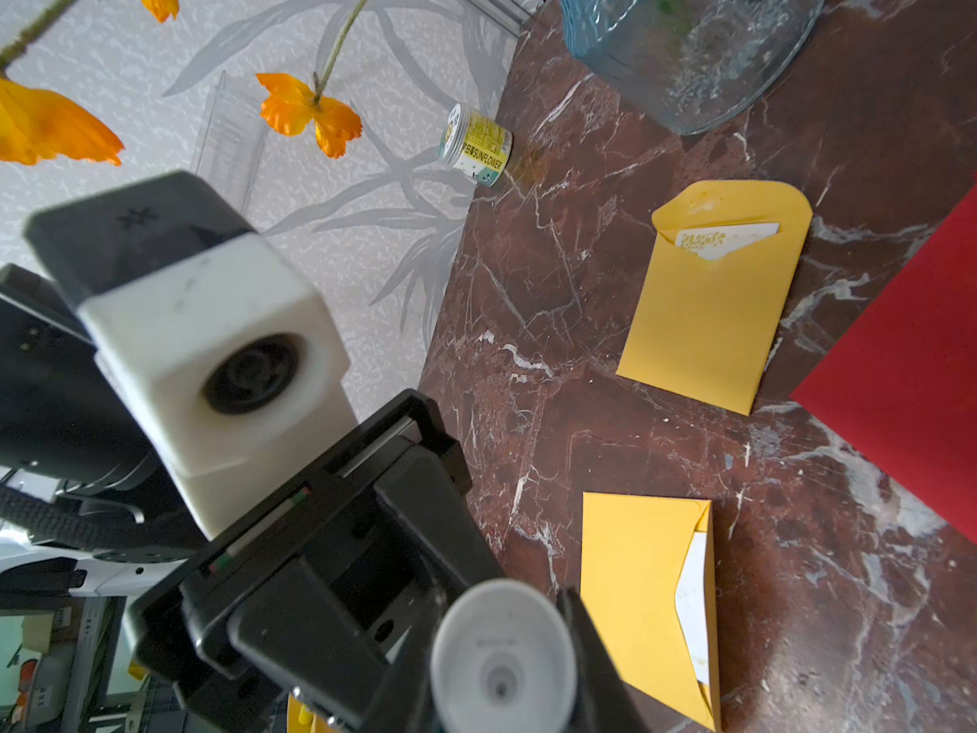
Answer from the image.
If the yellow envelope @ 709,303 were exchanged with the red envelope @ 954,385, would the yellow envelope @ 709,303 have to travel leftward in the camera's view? no
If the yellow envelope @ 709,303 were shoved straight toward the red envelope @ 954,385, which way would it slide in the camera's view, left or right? right
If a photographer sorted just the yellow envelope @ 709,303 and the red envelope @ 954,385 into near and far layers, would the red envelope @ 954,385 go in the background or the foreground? the foreground
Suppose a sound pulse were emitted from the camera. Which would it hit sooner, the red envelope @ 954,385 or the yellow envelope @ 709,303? the red envelope
